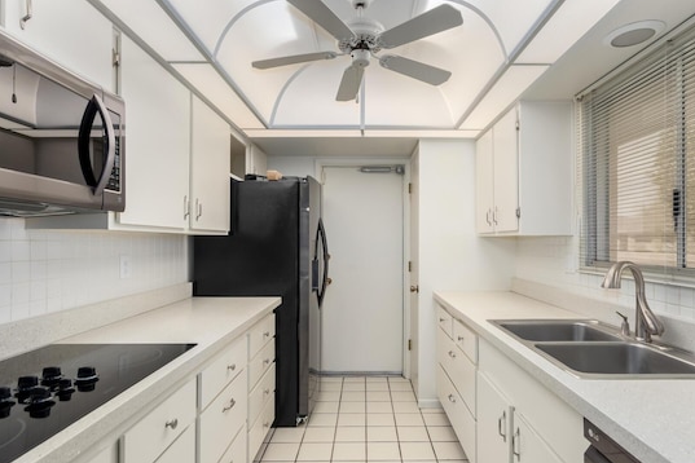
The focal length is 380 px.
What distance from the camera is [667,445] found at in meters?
0.69

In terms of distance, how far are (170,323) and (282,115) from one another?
1.70m

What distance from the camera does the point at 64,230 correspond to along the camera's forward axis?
62.6 inches

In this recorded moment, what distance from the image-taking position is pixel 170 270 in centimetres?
240

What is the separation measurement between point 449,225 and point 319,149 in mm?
1325

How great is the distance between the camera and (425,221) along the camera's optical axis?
298 cm

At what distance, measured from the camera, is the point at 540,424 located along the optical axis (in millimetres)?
1177

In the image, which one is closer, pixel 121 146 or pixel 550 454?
pixel 550 454

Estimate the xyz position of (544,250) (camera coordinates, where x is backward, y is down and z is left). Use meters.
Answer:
(-2.45, 0.13, -1.32)

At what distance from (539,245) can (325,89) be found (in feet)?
6.11

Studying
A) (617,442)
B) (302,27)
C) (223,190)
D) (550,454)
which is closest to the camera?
(617,442)

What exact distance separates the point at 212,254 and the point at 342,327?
1.53 meters

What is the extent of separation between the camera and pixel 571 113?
7.00ft

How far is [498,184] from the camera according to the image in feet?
8.02

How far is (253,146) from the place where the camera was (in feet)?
10.5

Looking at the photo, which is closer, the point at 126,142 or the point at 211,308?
the point at 126,142

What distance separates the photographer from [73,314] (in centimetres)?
161

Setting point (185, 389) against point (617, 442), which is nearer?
point (617, 442)

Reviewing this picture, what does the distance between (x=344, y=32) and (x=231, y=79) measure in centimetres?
82

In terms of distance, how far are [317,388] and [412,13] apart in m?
2.69

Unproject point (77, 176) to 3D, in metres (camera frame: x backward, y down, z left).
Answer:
(-1.15, -0.16, 0.78)

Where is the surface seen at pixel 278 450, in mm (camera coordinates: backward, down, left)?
(-2349, 1350, 416)

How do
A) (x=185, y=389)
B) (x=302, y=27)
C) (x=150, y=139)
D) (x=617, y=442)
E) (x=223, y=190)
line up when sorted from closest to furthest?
(x=617, y=442), (x=185, y=389), (x=150, y=139), (x=302, y=27), (x=223, y=190)
